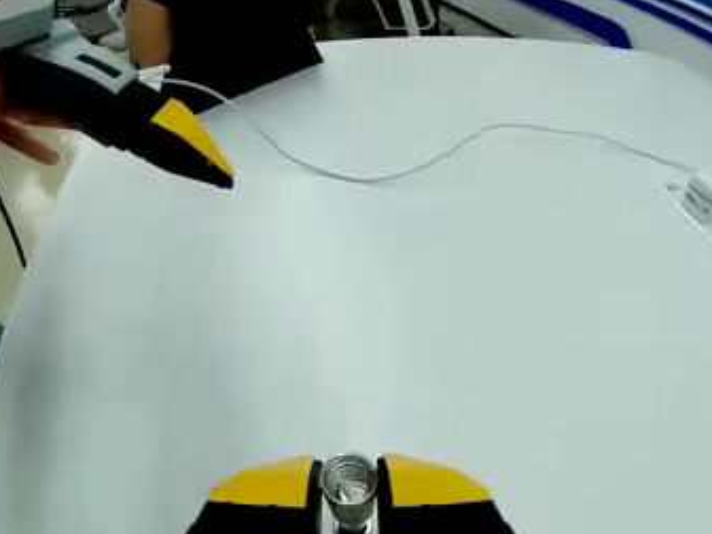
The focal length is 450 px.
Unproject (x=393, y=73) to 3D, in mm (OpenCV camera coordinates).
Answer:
(49, -253, 545)

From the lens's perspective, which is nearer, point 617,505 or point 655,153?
point 617,505

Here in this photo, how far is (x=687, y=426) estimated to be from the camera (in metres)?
0.193

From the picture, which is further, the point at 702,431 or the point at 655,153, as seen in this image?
the point at 655,153

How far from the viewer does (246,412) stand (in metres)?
0.213

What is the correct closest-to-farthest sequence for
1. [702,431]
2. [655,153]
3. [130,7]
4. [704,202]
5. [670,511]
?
1. [670,511]
2. [702,431]
3. [704,202]
4. [655,153]
5. [130,7]

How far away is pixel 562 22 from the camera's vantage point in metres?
2.563

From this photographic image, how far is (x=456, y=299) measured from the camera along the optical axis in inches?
10.54

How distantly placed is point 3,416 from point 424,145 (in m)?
0.403

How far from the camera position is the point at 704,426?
191 millimetres

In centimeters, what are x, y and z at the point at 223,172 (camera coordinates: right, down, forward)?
(-5.8, -4.1, 18.6)

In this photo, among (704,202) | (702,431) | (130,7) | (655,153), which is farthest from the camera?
(130,7)

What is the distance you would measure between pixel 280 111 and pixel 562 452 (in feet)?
1.372

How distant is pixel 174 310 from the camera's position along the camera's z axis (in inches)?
10.23

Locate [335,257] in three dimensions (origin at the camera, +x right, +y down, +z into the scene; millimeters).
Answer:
(-13, -6, 295)

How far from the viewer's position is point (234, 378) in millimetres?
227

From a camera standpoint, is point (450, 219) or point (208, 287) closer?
point (208, 287)

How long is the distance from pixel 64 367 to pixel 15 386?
0.126ft

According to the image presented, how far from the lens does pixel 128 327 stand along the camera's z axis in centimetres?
24.9

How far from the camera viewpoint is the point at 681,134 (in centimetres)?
46.7

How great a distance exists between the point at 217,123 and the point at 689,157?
55.4cm

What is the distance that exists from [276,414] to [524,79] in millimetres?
551

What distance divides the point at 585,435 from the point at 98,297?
0.306 meters
